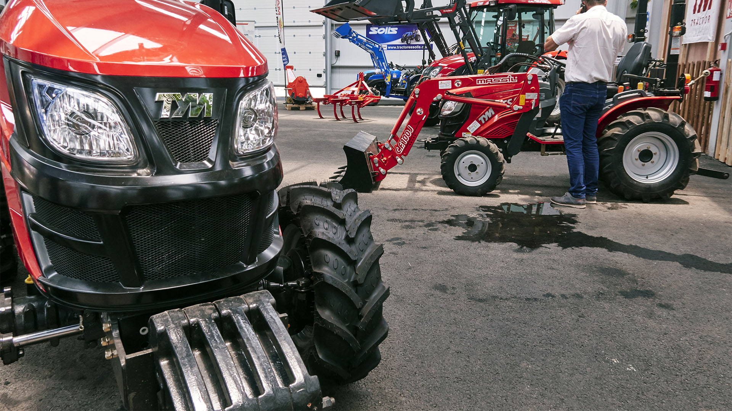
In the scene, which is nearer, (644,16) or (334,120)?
(644,16)

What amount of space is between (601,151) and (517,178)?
1347 mm

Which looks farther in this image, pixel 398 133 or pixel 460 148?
pixel 398 133

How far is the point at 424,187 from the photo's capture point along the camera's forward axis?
250 inches

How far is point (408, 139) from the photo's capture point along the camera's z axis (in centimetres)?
577

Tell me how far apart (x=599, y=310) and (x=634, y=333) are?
0.28m

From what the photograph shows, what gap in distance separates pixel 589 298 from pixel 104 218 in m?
2.79

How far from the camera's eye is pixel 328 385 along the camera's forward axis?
2.14 metres

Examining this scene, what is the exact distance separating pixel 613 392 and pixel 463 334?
756mm

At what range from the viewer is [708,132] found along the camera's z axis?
332 inches

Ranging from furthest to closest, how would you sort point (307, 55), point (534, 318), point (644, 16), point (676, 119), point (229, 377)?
point (307, 55) > point (644, 16) > point (676, 119) > point (534, 318) > point (229, 377)

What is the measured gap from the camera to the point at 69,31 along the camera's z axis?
4.91 feet

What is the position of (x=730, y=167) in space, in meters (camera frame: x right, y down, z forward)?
(5.07, -0.53, 7.46)

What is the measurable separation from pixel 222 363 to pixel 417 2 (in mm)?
22265

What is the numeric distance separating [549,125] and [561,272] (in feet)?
13.3

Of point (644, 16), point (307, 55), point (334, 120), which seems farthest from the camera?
point (307, 55)

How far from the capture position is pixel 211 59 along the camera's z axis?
1561 mm

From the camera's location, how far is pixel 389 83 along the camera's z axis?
17.8m

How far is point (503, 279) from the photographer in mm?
3539

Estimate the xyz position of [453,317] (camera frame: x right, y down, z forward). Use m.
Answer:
(0.49, 0.63, 3.00)

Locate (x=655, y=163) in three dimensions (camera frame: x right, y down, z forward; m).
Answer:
(3.06, -0.44, 5.67)

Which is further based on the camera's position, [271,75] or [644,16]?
[271,75]

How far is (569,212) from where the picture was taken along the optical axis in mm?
5242
